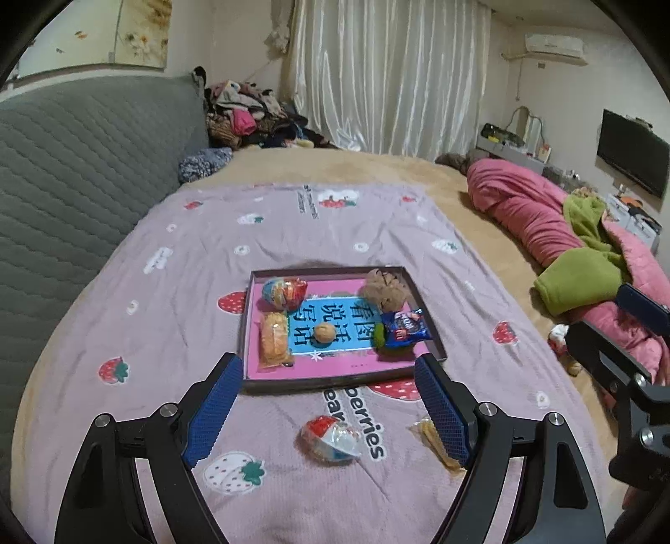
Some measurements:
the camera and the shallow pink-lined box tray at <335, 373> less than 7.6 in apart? no
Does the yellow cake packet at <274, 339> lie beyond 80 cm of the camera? no
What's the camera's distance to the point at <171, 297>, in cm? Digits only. 43.7
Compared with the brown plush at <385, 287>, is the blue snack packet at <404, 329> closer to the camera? yes
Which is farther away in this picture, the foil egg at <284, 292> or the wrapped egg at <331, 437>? foil egg
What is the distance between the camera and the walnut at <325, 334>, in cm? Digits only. 38.7
